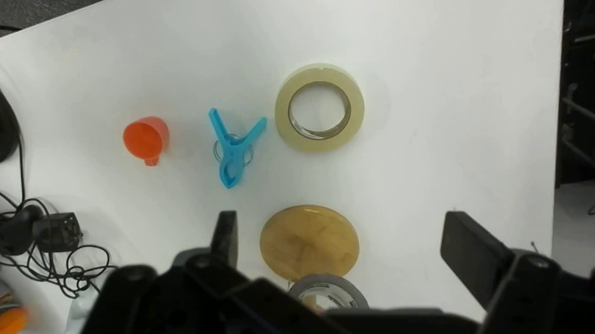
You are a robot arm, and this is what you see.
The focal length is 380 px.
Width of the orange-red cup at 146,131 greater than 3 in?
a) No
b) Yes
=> a) No
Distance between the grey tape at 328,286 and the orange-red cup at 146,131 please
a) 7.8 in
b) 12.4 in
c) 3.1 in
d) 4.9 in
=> b) 12.4 in
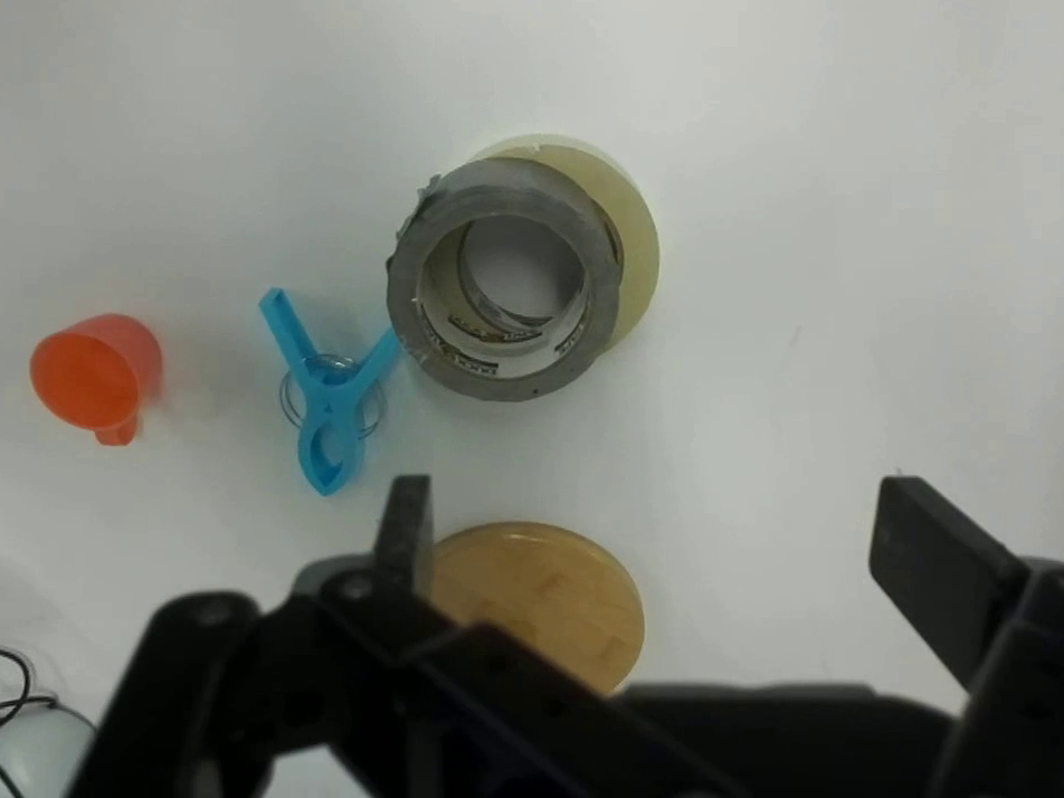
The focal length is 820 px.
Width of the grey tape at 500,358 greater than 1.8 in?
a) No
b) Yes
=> b) Yes
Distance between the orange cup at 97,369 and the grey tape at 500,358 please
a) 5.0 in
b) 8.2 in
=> b) 8.2 in
